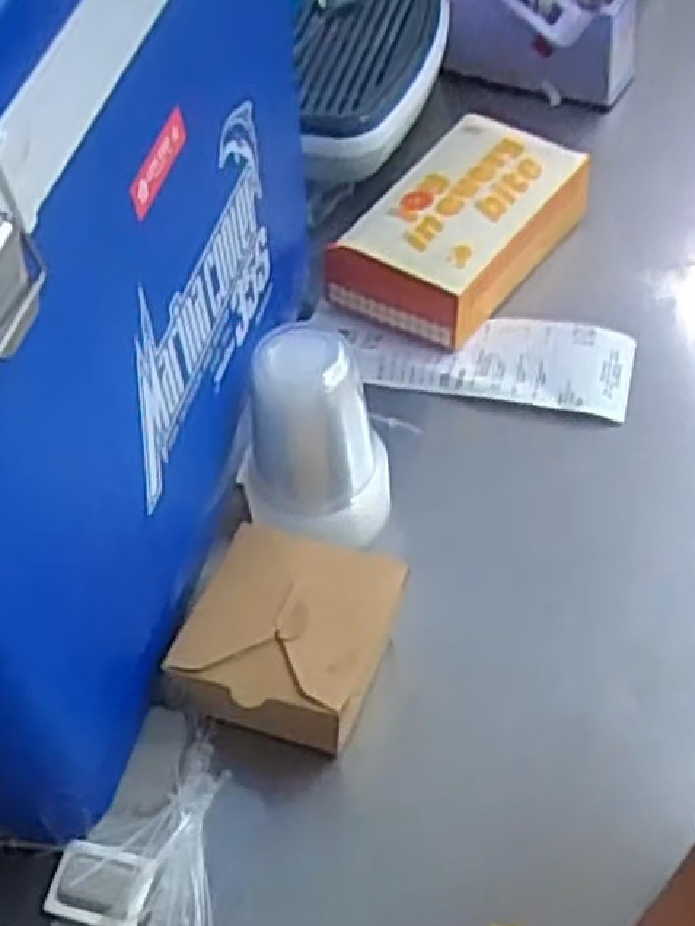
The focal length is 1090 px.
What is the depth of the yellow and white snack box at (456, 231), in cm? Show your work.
Opposite edges: (543, 138), (371, 320)
Actual span ~ 18.2 cm
Apparent span = sqrt((543 - 371)**2 + (320 - 138)**2) = 250 px
Depth = focal length * actual span / apparent span = 1090 * 18.2 / 250 = 79.4 cm
